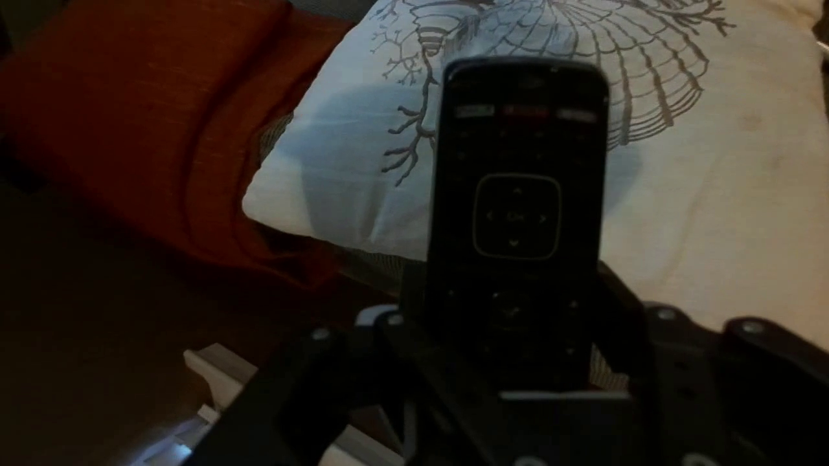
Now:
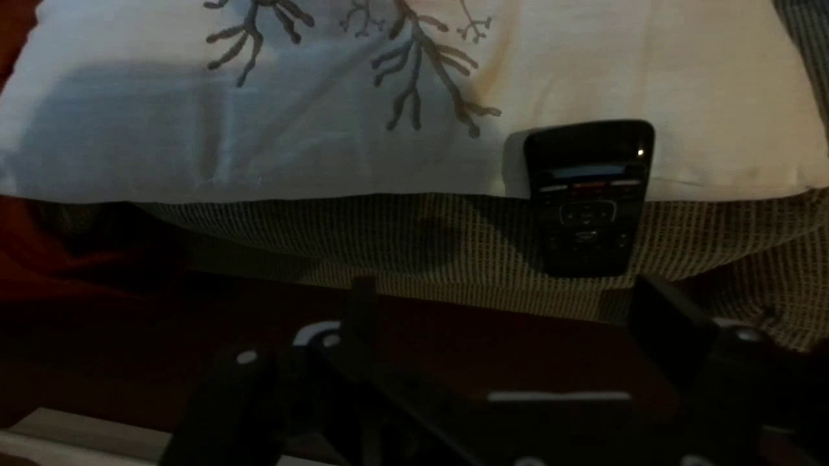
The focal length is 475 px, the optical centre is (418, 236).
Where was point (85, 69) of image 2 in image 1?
[311, 158]
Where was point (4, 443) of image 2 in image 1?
[193, 362]
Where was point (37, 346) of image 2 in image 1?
[225, 299]
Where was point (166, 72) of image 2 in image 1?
[355, 169]
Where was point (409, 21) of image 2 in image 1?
hidden
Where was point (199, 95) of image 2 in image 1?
[371, 186]
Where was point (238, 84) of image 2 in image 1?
[396, 184]
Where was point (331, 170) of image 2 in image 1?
hidden
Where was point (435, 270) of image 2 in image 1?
hidden
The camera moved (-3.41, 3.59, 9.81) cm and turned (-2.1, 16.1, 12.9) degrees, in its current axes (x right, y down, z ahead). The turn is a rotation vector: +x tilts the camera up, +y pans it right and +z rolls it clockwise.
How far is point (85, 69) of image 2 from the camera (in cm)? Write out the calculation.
Same point in image 1: (311, 158)
Lens distortion: small
Corrected for the turn = (311, 158) rotated by (2.1, -16.1, -12.9) degrees = (137, 175)
Shift in y = 175 - 69 = 106 px
Pixels from centre = 175 - 236 = -61 px
Depth = (focal length * move down - pixels from centre * move ahead) / shift = (475 * 3.59 - (-61) * 9.81) / 106 = (1705.25 - (-598.41)) / 106 = 2303.66 / 106 = 21.7 cm
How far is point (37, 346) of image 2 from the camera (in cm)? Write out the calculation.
Same point in image 1: (225, 299)
Lens distortion: small
Corrected for the turn = (225, 299) rotated by (2.1, -16.1, -12.9) degrees = (69, 356)
Shift in x = 69 - 37 = 32 px
Pixels from centre = 69 - 418 = -349 px
Depth = (focal length * move right - pixels from centre * move ahead) / shift = (475 * (-3.41) - (-349) * 9.81) / 32 = (-1619.75 - (-3423.69)) / 32 = 1803.94 / 32 = 56.4 cm
